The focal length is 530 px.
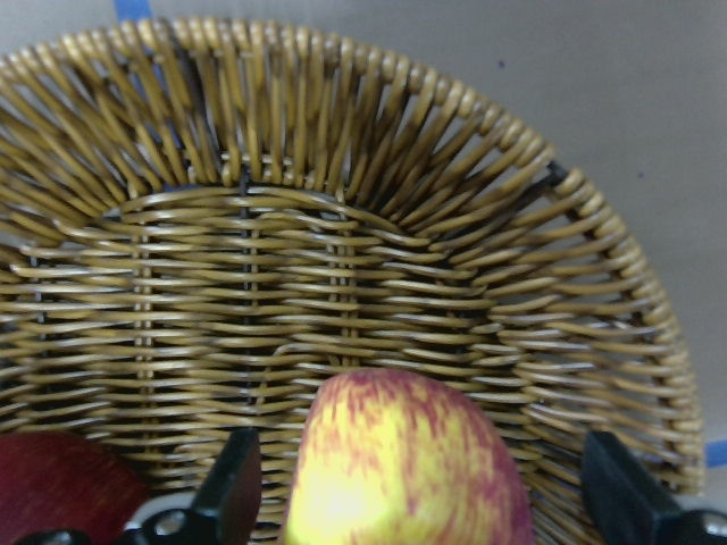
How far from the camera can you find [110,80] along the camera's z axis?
129 millimetres

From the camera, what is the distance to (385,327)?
0.161m

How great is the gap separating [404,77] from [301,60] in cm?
2.5

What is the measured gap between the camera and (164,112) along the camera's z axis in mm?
137

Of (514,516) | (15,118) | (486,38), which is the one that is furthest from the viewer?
(486,38)

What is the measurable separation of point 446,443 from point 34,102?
0.130 meters

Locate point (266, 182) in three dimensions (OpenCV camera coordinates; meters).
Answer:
(-0.030, -0.026, 0.154)

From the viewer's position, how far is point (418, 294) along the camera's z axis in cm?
16.0

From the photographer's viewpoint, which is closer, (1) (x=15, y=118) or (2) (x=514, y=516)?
(2) (x=514, y=516)

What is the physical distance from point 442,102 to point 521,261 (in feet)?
0.166

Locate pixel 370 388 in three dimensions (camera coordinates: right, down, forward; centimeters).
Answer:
(0.1, 2.6, 11.5)

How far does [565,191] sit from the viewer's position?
0.130m

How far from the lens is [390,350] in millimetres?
162

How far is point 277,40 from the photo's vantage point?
123mm

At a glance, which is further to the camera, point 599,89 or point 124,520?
point 599,89

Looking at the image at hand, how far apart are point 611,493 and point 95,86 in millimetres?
159

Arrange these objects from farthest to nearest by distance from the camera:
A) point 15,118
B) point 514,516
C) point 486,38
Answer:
point 486,38
point 15,118
point 514,516

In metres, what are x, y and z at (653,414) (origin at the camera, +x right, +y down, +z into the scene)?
(0.077, 0.039, 0.142)

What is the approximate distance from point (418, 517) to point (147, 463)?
0.328ft

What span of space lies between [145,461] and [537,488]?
0.399 ft

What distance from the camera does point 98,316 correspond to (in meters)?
0.157

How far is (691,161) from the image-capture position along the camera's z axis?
0.521ft
